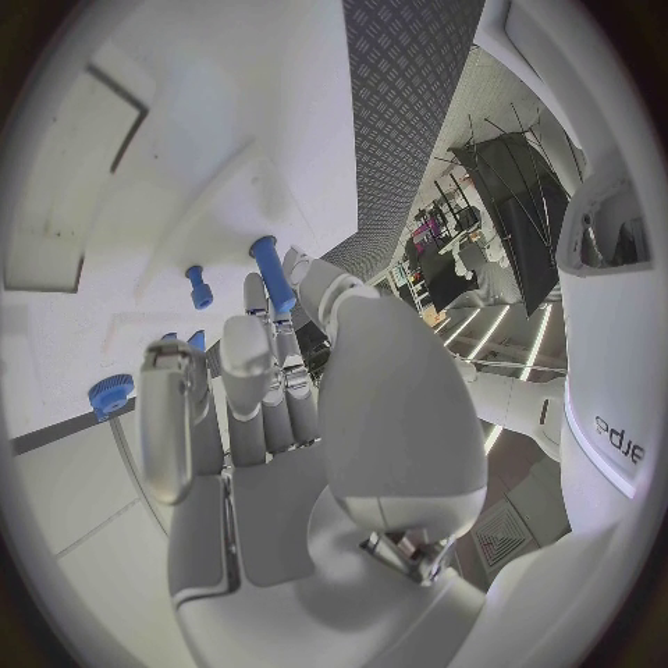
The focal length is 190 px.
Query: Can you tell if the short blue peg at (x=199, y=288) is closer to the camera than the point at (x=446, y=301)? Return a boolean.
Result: true
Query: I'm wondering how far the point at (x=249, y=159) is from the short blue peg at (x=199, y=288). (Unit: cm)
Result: About 6.8 centimetres apart.
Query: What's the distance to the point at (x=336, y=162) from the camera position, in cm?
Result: It's about 10.1 centimetres away.
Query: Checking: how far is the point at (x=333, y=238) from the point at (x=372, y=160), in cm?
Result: I'd say 8.5 centimetres.
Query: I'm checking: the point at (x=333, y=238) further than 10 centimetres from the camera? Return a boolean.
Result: true
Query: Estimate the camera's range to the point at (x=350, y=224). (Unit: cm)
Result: Estimated at 19.1 centimetres.
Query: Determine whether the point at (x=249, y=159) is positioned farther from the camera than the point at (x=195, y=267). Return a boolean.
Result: false
